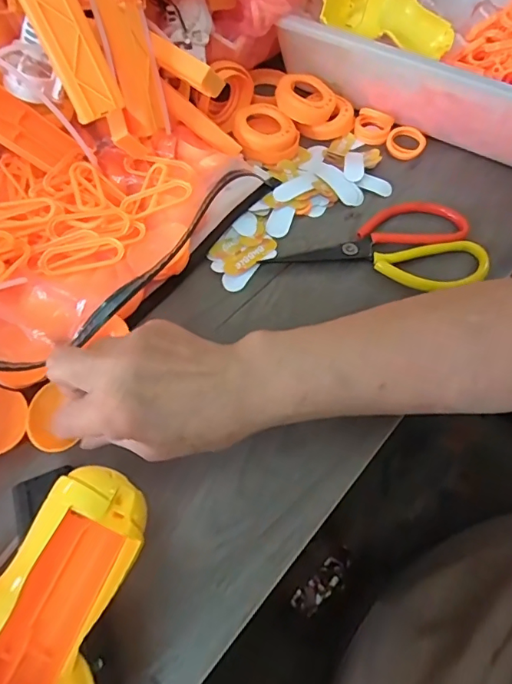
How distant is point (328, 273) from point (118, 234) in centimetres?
15.9

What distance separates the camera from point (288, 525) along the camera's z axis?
292 millimetres

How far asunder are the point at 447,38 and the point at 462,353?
0.321m

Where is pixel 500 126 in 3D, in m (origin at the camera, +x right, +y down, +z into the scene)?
(0.210, -0.184, 0.388)

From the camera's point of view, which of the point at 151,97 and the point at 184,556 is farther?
the point at 151,97

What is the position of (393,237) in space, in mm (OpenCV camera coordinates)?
(111, -85, 381)

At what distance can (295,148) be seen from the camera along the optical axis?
423 millimetres

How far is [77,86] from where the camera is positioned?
0.292m

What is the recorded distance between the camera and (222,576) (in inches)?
10.95

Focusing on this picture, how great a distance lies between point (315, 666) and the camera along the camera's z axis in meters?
0.436

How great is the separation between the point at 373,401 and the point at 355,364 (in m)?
0.024

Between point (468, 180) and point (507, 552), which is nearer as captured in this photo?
point (507, 552)

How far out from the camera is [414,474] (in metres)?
0.454

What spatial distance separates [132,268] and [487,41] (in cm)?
38.7

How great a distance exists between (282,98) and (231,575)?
1.229 feet

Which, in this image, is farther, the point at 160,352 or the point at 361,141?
the point at 361,141

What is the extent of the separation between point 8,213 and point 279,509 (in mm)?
263

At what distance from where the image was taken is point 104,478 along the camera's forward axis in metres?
0.205

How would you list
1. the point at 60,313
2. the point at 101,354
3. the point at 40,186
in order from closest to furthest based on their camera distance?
1. the point at 101,354
2. the point at 60,313
3. the point at 40,186

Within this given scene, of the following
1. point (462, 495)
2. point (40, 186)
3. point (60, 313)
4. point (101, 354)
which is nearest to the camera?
point (101, 354)

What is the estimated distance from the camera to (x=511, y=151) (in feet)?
1.336

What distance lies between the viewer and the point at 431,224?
15.71 inches

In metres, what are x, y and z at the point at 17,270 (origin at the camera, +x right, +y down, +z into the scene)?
(-0.159, -0.049, 0.317)
